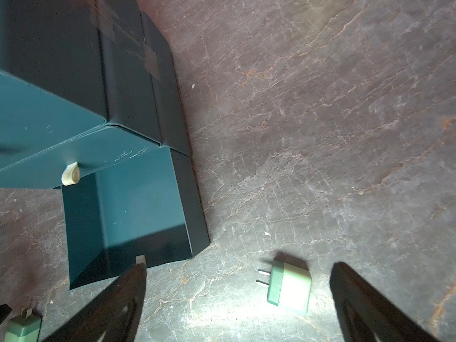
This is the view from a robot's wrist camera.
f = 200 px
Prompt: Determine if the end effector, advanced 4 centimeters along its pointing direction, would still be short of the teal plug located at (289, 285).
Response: yes

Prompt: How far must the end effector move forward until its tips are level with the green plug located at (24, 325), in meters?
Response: 0.108

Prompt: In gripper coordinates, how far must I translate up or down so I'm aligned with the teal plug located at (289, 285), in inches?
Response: down: 5.0

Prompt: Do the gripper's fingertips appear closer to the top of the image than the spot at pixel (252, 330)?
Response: yes

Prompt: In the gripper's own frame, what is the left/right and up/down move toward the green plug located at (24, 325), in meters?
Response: left: 0.340 and down: 0.269

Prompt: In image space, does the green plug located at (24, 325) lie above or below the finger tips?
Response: below

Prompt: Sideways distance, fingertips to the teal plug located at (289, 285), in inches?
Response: right: 2.4

